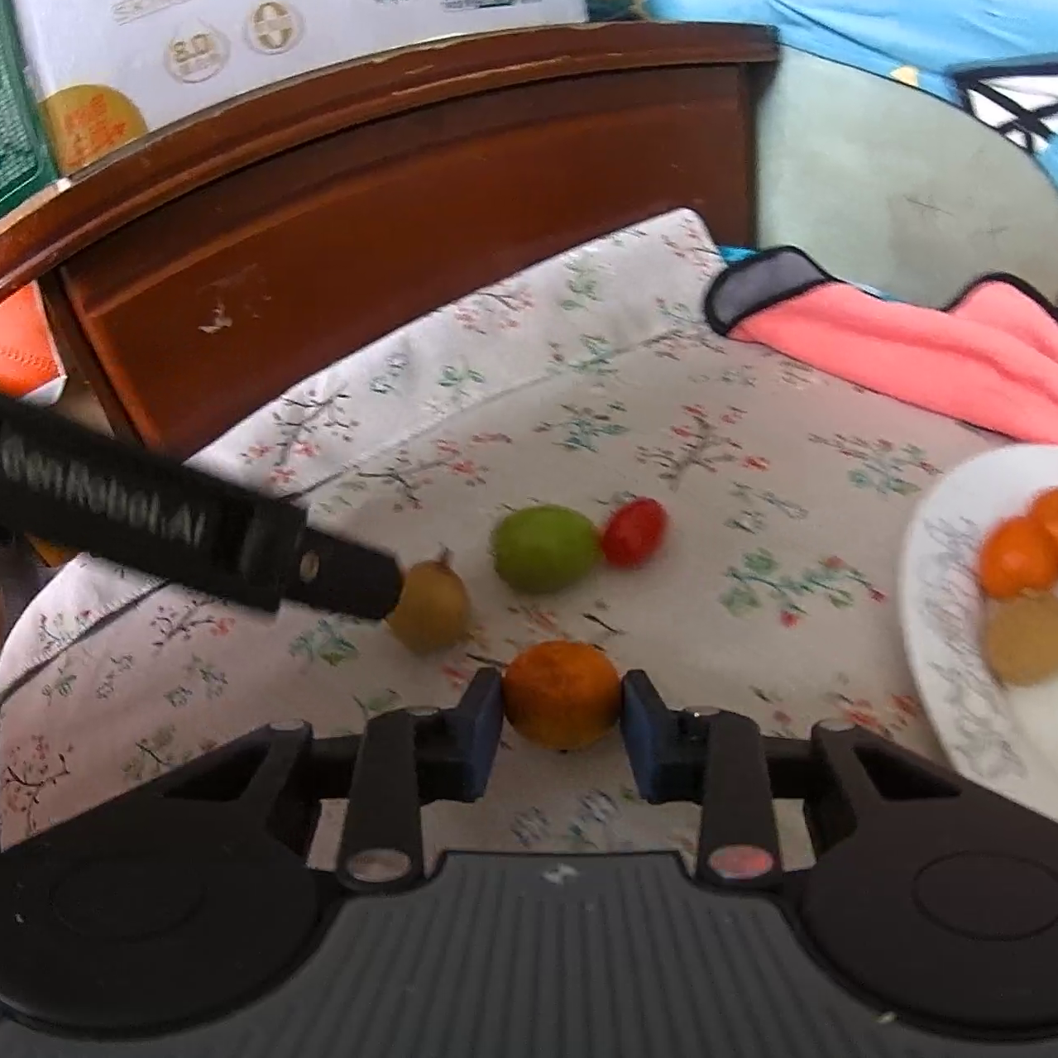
Suppose the lens is sharp at the distance of the small red fruit at 638,529. Is the tangerine at 559,690 blurry from being behind the focus or in front of the focus? in front of the focus
Leaving out the nearer of the tangerine at 559,690 and the small red fruit at 638,529 to the camera, is the small red fruit at 638,529 the one left? yes
If a marble started at the plate at 1051,761 and rolled straight toward the right edge of the photo, would it cross the photo's centre line? no
